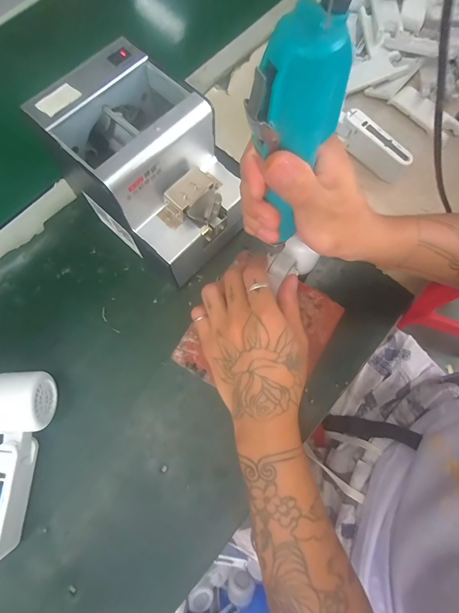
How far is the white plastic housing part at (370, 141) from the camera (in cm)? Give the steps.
Endpoints: (339, 118), (404, 173)
Actual size ≈ 11.1 cm
Size in pixels = √((404 - 339)² + (173 - 118)²) = 85 px
Focal length ≈ 330 px
Distance = focal length × actual size / size in pixels = 330 × 11.1 / 85 = 43.1 cm
